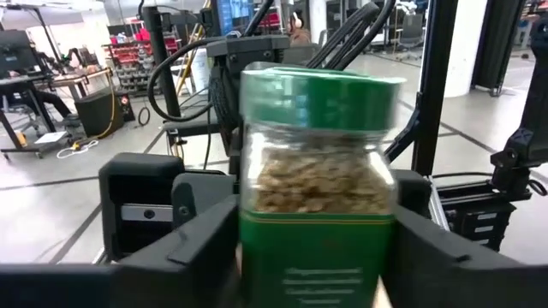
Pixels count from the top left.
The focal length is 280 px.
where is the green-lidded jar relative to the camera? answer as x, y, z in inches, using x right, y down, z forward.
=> (0.4, 0.4, 2.9)
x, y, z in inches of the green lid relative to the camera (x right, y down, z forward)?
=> (0.3, -0.6, 2.8)
